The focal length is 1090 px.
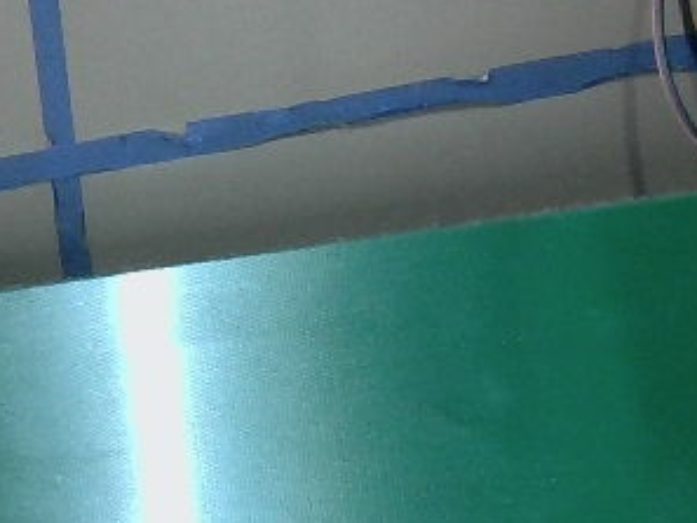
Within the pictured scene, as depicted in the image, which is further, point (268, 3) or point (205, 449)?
point (268, 3)

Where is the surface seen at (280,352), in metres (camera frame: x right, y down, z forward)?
(-0.015, 0.020, 0.237)

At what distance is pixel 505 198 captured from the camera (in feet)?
0.961

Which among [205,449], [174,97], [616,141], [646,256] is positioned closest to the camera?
[646,256]

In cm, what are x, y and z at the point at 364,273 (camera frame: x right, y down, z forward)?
(0.4, 0.3, 23.0)

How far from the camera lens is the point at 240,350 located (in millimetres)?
240

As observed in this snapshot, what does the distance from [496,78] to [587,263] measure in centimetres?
9.2

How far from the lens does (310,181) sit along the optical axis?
1.017ft

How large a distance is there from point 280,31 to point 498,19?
0.204ft

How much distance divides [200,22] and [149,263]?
7.2 cm

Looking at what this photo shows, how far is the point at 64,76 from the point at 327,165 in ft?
0.289

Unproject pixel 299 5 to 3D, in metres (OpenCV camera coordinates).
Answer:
(-0.014, -0.071, 0.311)

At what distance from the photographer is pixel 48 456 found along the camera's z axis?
10.08 inches

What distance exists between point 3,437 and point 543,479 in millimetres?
128

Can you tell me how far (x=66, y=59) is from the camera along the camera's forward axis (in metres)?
0.335

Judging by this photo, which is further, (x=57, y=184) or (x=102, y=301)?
(x=57, y=184)

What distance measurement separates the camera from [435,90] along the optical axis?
0.978 ft

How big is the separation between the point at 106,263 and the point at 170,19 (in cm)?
7.4

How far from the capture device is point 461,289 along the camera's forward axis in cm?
22.4

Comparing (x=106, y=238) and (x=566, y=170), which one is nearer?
(x=566, y=170)

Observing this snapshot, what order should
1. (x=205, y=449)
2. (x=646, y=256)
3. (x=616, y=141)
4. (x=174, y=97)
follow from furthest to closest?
(x=174, y=97) > (x=616, y=141) > (x=205, y=449) > (x=646, y=256)

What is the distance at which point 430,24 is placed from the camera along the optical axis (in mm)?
299

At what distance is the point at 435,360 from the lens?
227 millimetres
